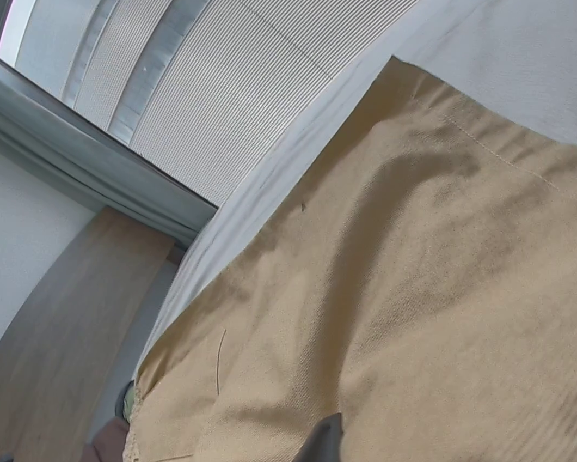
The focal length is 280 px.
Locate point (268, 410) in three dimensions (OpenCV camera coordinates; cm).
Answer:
(-1.2, 7.8, 11.1)

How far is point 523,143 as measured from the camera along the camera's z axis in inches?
3.91

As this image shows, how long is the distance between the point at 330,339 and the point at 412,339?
0.038m

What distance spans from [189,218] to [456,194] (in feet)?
4.310

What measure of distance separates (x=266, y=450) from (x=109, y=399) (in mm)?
1004

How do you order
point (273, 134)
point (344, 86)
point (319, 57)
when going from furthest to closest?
point (273, 134), point (319, 57), point (344, 86)

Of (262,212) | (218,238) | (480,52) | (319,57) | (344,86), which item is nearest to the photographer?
(480,52)

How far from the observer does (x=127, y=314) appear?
1.019 m

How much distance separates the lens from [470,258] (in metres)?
0.087

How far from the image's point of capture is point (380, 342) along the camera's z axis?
0.093 meters

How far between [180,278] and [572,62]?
3.672 ft

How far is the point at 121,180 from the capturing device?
1186 mm

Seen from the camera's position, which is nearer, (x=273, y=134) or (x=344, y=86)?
(x=344, y=86)

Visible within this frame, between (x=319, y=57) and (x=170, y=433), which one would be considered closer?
(x=170, y=433)

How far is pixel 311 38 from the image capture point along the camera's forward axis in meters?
0.931

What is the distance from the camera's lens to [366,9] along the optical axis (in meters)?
0.844

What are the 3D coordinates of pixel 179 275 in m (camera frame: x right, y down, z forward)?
(-0.440, 0.167, 1.110)

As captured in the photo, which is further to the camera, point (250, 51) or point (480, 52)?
point (250, 51)

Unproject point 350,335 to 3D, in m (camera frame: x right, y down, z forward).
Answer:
(0.025, 0.043, 0.109)

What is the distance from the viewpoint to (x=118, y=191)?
3.984 ft

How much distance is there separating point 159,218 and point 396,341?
1374mm

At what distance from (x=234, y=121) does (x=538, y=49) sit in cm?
112.3

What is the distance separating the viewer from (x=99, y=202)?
1260 millimetres
